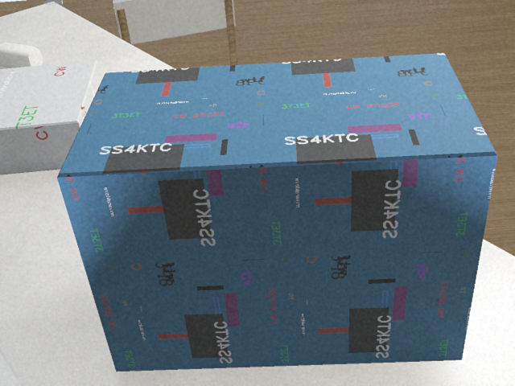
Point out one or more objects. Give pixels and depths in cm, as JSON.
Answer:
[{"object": "box", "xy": [282, 212], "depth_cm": 18.5}]

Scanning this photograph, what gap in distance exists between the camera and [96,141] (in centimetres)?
19.2

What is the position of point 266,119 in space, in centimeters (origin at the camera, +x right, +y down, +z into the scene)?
(0.3, -2.2, 19.6)

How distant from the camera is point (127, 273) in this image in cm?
20.0

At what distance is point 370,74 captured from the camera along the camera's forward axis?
21.5 centimetres

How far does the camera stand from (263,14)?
4362 mm

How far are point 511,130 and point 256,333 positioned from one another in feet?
9.88

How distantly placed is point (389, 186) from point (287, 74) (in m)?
0.06

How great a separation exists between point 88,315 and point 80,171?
0.09m

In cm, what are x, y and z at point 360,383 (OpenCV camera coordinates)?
(3.4, 6.4, 21.8)

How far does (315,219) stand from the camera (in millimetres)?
187

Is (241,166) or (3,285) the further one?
(3,285)

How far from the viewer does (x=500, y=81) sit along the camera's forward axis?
3.36m

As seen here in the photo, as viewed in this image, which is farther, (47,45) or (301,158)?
(47,45)

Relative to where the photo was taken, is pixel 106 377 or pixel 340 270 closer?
pixel 340 270

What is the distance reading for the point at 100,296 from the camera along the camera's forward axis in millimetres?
206

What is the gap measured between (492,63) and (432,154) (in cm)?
364.9

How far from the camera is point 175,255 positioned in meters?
0.20
